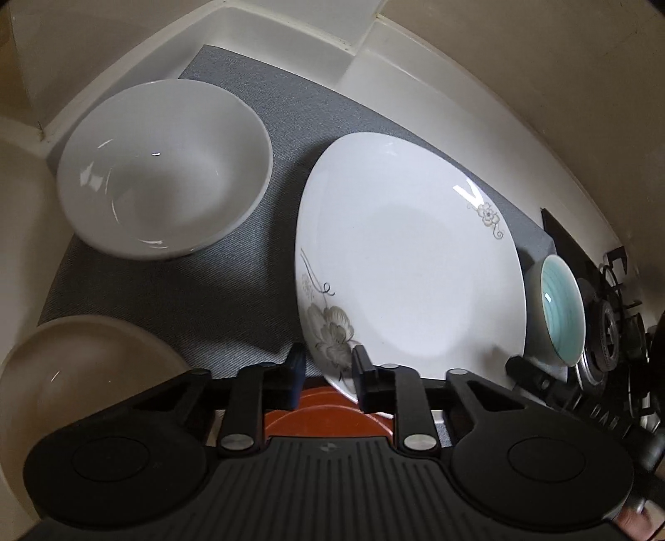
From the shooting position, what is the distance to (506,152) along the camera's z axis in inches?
15.78

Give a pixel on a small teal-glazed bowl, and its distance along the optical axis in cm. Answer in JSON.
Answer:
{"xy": [561, 312], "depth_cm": 30.0}

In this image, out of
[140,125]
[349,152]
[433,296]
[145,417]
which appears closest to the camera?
[145,417]

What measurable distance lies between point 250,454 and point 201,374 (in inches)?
1.70

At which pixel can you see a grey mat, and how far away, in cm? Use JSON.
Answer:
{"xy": [294, 118], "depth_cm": 23.3}

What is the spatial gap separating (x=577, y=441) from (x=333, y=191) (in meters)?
0.184

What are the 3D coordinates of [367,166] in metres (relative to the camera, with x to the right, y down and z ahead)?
(0.026, -0.082, 0.216)

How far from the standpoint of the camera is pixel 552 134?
1.195 feet

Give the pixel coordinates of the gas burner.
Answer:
[611, 333]

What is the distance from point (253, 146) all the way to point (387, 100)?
227 millimetres

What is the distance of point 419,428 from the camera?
0.067 m

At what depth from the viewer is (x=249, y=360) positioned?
0.563 ft

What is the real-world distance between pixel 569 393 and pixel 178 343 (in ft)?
0.825

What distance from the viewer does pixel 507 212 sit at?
32.7cm

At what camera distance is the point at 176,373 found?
0.386ft

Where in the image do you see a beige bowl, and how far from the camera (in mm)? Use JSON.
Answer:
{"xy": [83, 375], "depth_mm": 116}

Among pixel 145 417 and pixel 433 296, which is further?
pixel 433 296

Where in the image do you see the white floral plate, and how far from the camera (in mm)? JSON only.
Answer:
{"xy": [410, 266], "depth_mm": 228}

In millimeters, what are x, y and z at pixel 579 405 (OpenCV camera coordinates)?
(164, 82, 145)

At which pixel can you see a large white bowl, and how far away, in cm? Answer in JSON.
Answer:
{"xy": [166, 167], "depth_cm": 17.8}

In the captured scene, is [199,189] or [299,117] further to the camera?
[299,117]

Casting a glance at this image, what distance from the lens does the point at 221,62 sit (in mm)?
216

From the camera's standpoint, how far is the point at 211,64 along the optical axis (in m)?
0.210
